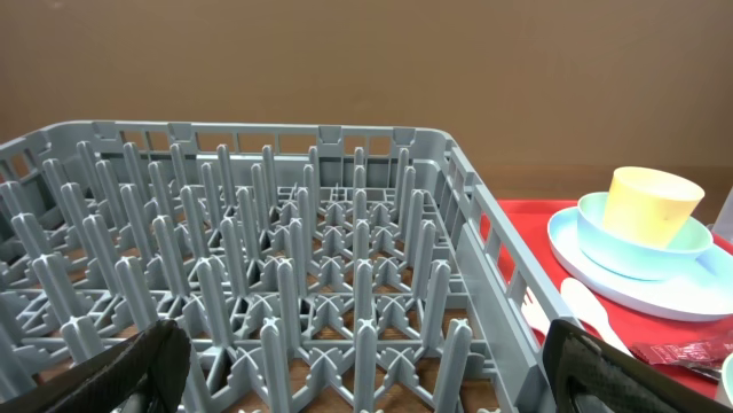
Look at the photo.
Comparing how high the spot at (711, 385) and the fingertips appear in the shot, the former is lower.
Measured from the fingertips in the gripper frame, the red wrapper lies 27.9 centimeters to the right, 16.7 centimeters down and 15.0 centimeters forward.
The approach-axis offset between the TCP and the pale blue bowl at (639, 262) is 23.1 centimeters.
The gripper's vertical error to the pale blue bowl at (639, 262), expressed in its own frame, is 13.4 centimeters down.
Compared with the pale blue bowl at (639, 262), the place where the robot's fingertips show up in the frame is lower.
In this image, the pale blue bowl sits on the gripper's right.
